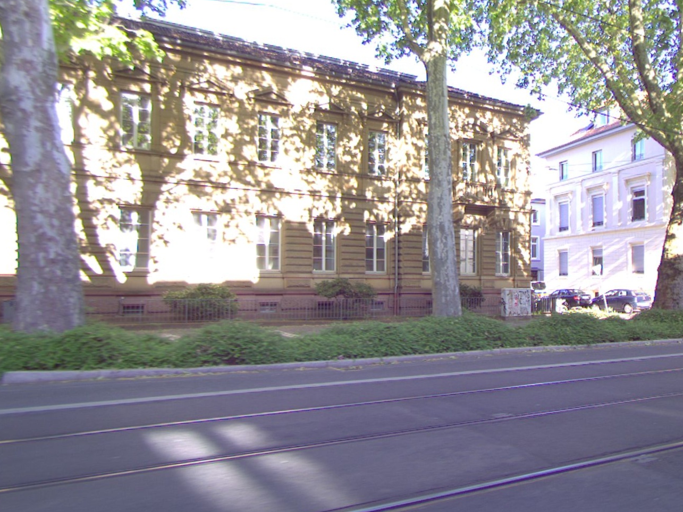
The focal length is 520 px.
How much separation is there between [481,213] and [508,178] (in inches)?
106

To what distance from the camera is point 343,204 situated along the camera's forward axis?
927 inches

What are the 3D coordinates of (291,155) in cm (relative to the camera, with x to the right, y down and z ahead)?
(-207, -411, 2283)

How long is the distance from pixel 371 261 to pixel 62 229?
15.9 m

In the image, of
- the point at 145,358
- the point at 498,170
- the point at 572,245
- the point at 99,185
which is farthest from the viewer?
the point at 572,245

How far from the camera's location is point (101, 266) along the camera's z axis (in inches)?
786

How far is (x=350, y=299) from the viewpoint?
23.4 meters

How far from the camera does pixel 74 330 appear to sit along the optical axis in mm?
9377

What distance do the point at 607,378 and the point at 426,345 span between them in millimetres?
4485

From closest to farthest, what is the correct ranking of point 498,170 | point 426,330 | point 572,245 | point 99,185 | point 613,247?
point 426,330 < point 99,185 < point 498,170 < point 613,247 < point 572,245

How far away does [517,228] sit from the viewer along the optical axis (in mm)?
26662

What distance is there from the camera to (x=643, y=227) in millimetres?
33380

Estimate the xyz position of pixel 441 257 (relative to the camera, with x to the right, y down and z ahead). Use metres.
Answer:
(2.63, 0.05, 13.38)

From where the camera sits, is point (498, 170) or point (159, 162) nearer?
point (159, 162)

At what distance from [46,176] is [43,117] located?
0.96 meters

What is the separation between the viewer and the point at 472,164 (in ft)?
85.5

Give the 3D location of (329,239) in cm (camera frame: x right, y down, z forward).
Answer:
(-51, -70, 2406)

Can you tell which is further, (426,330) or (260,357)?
(426,330)

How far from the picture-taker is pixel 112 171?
20.1m

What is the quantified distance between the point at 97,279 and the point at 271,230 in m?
8.41

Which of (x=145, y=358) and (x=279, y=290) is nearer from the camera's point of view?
(x=145, y=358)

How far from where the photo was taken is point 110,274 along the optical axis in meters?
20.1

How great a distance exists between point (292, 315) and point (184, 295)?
11.9 feet
